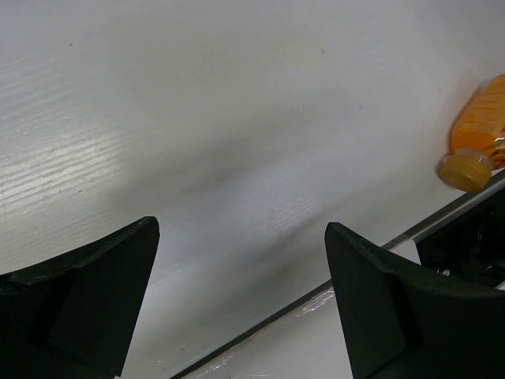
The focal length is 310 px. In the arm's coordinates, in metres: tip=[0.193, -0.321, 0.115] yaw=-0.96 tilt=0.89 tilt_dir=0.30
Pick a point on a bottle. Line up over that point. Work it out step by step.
Bottle: pixel (477, 136)
Spot straight below the gripper: (199, 207)
Offset right in the image ~ 0.261 m
Offset up in the image ~ 0.066 m
Image right, in the arm's axes = (cos(yaw), sin(yaw)) = (cos(-0.96), sin(-0.96)) = (0.574, -0.819)
Image up, in the arm's axes = (-sin(yaw), cos(yaw)) = (0.819, 0.574)
Move = offset right * image right + offset up * image up = 0.261 * (0.574, -0.819) + 0.066 * (0.819, 0.574) = (0.204, -0.176) m
New position = tip + move = (0.193, -0.321) + (0.204, -0.176) = (0.397, -0.497) m
Distance to move = sqrt(0.204**2 + (-0.176)**2) = 0.269 m
Already lined up (within 0.02 m)? 0.269 >= 0.02, so no
